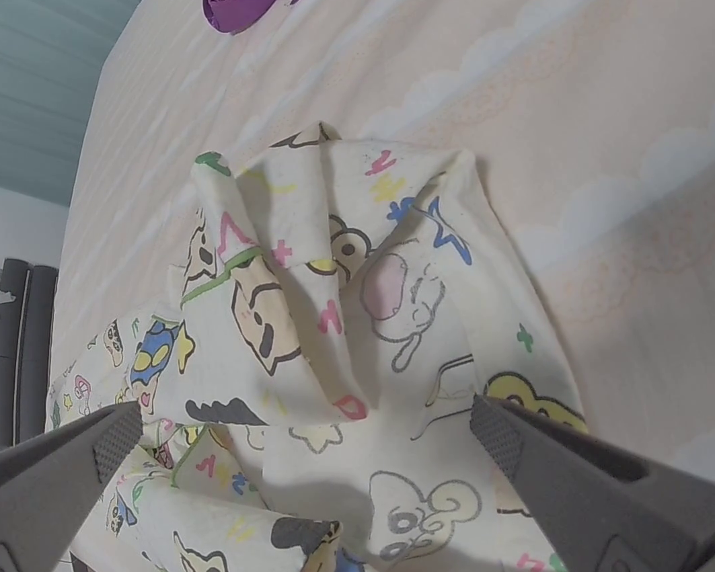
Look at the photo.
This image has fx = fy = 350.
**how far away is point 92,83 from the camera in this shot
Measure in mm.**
Estimated at 1204 millimetres.

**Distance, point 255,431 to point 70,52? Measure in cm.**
Close to 185 centimetres.

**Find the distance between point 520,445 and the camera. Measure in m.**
Approximately 0.08 metres.

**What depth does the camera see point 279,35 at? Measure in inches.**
Somewhere near 8 inches.

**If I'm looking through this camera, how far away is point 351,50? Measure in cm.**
It's about 16 centimetres away.

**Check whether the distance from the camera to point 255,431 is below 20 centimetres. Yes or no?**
yes

